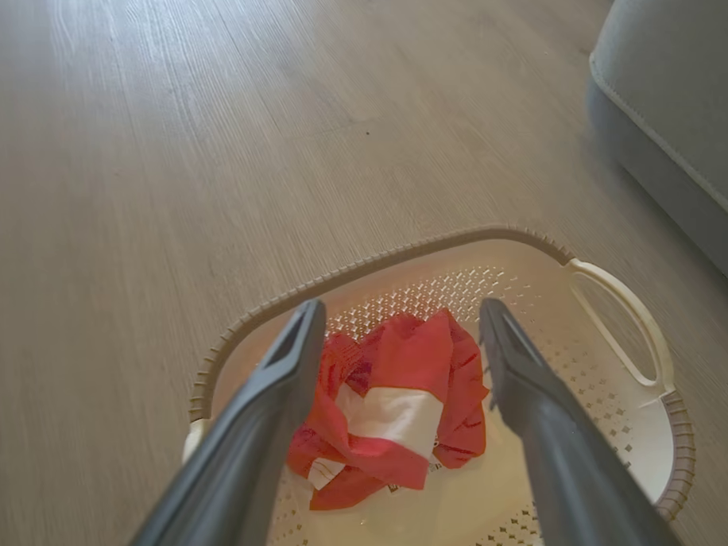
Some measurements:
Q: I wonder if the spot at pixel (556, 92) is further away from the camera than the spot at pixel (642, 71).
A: yes
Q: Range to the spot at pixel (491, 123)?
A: roughly 23.0 inches
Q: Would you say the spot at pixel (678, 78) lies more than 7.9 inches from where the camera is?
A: yes
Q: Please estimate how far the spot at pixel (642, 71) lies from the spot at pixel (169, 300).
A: roughly 23.1 inches
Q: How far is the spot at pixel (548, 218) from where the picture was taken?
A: roughly 19.5 inches
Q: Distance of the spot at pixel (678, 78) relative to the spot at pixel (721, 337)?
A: roughly 12.1 inches
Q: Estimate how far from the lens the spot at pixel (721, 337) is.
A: roughly 16.3 inches
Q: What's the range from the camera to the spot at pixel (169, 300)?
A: roughly 17.8 inches
